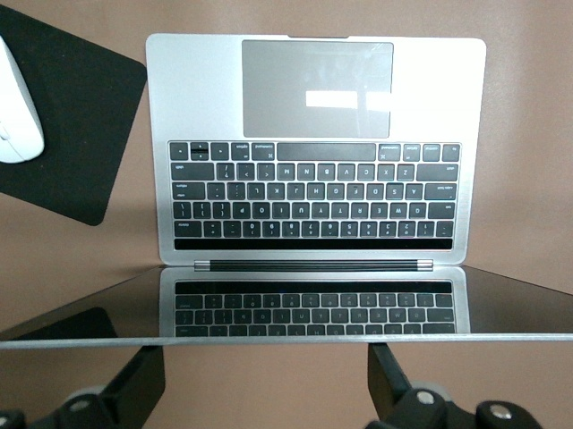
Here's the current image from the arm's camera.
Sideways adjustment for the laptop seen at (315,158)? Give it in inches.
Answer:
Around 1.4 inches right.
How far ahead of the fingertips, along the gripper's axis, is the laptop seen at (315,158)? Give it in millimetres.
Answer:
169 millimetres.
